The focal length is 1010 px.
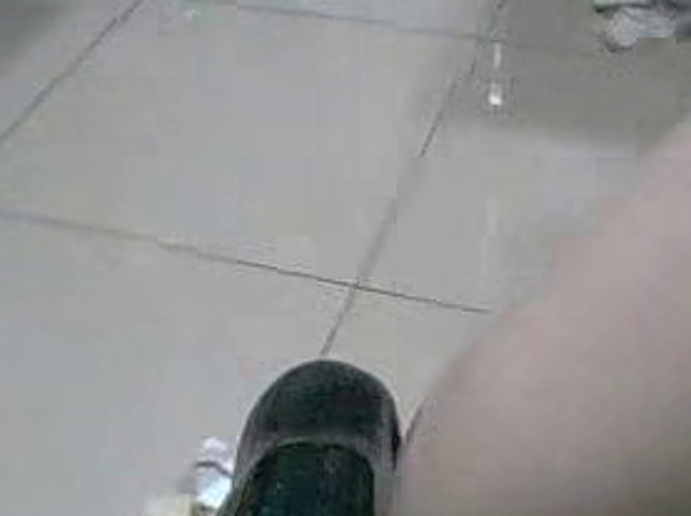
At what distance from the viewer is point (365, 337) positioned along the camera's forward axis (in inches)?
39.34

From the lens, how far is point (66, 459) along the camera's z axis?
915 mm

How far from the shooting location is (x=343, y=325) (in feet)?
3.326

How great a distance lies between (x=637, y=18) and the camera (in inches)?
54.66

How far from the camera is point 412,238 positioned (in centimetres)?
110.2

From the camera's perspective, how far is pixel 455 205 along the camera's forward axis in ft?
3.728
